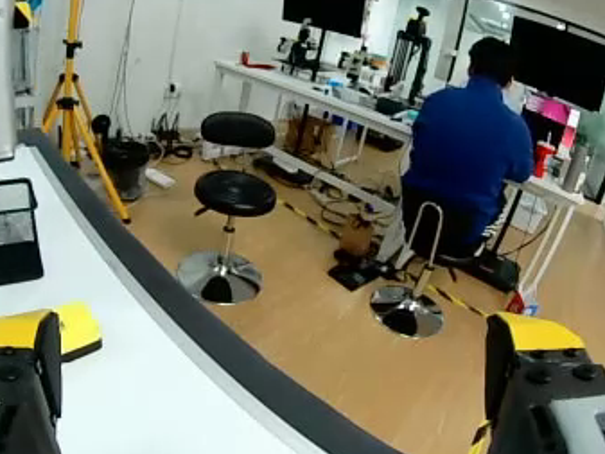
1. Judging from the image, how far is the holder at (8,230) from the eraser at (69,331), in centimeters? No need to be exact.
13 centimeters
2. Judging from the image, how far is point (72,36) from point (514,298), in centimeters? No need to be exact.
243 centimeters
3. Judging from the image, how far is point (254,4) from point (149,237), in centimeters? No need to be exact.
247 centimeters
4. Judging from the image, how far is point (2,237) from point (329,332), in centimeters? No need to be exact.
136 centimeters
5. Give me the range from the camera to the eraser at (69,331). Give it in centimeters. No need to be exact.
30 centimeters
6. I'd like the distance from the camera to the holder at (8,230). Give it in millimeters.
310 millimeters
